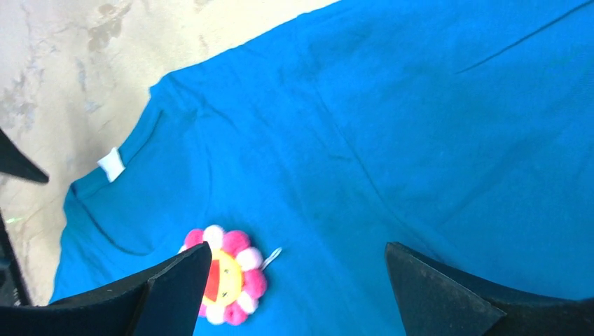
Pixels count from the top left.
Comparing the point at (169, 127) with the point at (395, 65), the object at greater depth is the point at (169, 127).
How much farther the point at (13, 223) is than the point at (545, 138) from the camera: 10.3 inches.
The distance between the lens and the point at (305, 102) is 7.6 inches.
